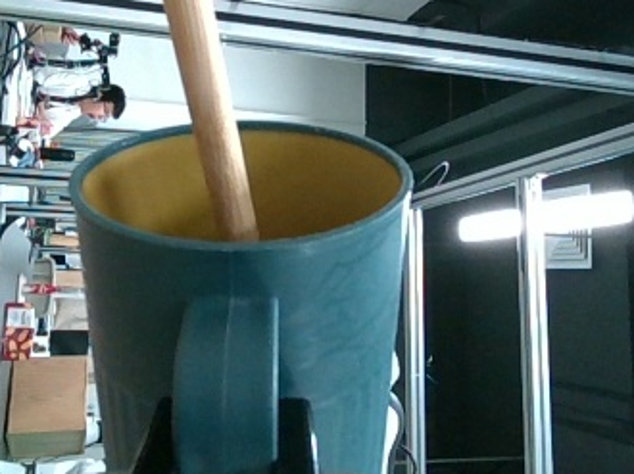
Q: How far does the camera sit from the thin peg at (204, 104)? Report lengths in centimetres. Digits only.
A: 15.5
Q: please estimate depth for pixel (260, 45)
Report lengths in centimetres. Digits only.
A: 79.0
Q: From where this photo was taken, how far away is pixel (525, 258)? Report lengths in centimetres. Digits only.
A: 155.3
